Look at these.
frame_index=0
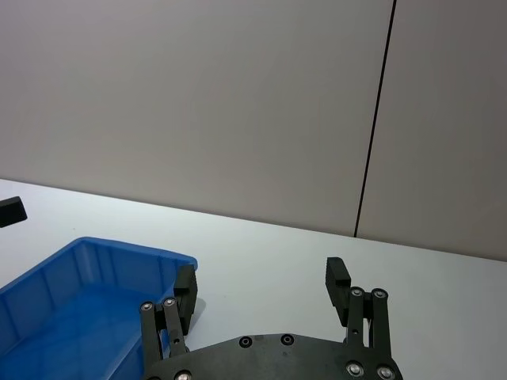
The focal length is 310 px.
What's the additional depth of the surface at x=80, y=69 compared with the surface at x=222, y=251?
0.080 m
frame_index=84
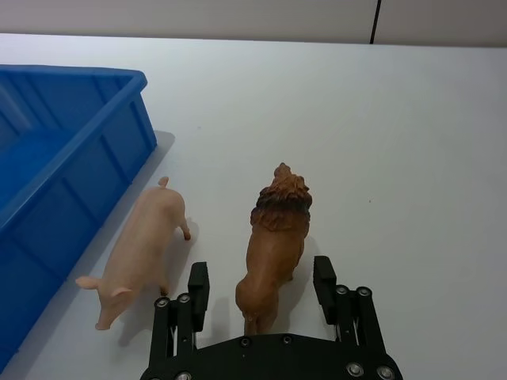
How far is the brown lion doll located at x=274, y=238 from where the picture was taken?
0.166 m
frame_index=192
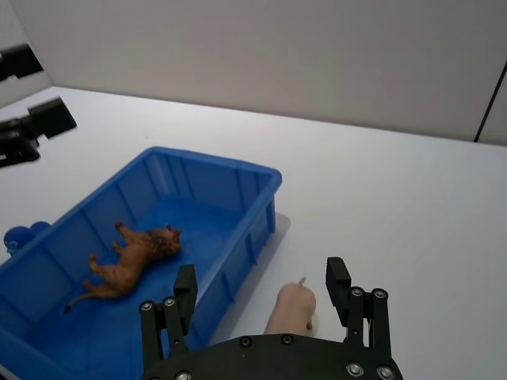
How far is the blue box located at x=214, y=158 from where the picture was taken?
0.351 m
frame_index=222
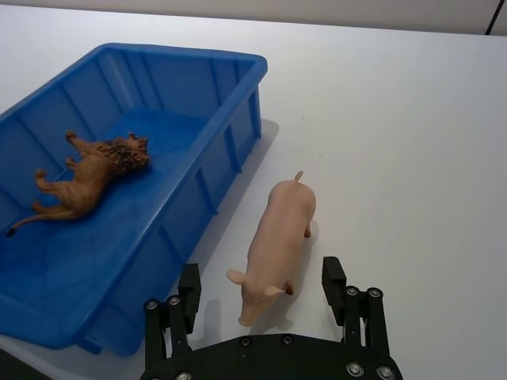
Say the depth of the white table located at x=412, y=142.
0.279 m
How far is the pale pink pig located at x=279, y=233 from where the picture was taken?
0.177 m
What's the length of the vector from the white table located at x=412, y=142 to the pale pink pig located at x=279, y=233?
0.178 m
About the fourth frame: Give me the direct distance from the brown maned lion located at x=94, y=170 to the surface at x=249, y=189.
0.131 m
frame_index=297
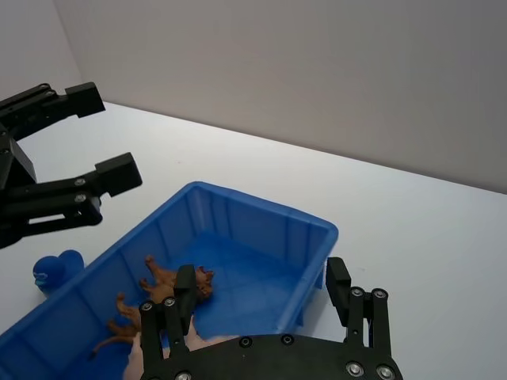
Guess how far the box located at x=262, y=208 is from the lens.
0.321 m
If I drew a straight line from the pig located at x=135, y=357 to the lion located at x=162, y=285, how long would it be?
0.068 m
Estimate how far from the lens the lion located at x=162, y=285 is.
0.297 m
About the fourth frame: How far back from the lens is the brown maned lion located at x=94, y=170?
0.259 m
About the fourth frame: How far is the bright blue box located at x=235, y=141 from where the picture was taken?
0.243 m
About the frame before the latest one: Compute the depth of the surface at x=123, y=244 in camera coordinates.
0.156 m
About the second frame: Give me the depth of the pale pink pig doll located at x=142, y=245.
0.181 m
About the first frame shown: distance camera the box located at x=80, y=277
0.420 m
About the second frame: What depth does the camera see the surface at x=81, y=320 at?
0.198 m
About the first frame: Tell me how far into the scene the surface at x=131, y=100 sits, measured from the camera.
0.599 m
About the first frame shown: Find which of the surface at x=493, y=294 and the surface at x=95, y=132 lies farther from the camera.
the surface at x=95, y=132
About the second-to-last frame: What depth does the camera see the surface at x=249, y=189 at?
0.263 m
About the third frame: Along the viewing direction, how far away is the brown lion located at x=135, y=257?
0.315 m
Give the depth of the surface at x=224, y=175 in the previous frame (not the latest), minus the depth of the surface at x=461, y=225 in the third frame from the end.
-0.087 m
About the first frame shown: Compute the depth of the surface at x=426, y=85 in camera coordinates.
0.449 m
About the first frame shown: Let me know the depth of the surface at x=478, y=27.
0.406 m
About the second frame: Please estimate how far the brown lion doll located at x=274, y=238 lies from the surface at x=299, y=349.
0.066 m
